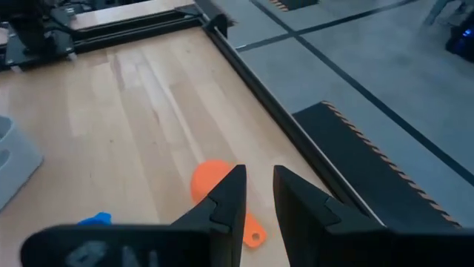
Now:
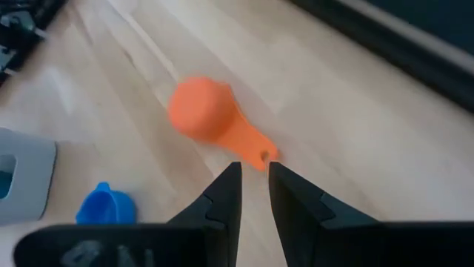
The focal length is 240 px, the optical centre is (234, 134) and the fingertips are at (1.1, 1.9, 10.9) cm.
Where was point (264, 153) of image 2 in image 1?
[256, 235]
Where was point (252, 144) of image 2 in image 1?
[249, 226]
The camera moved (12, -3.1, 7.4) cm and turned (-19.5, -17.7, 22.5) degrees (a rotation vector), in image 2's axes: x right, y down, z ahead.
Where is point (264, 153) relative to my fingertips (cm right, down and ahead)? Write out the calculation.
Match in image 1: (256, 235)
Lens distortion: small
Without the rotation = (256, 235) rotated by (19.5, 17.7, -22.5) degrees = (353, 124)
Shift in x = 353 - 264 = 89 px
Pixels from centre = 353 - 234 = 119 px
Depth = (focal length * move right - pixels from centre * move ahead) / shift = (240 * 12 - 119 * 7.4) / 89 = (2880 - 880.6) / 89 = 1999.4 / 89 = 22.5 cm
Right of the camera = (x - centre x) * depth / focal length = (264 - 234) * 22.5 / 240 = 2.8 cm
Down from the camera = (y - centre y) * depth / focal length = (153 - 134) * 22.5 / 240 = 1.8 cm
Offset = (right, down, depth) - fingertips = (2.8, 1.8, 22.5) - (1.1, 1.9, 10.9) = (1.7, -0.1, 11.6) cm
Between the fingers? no
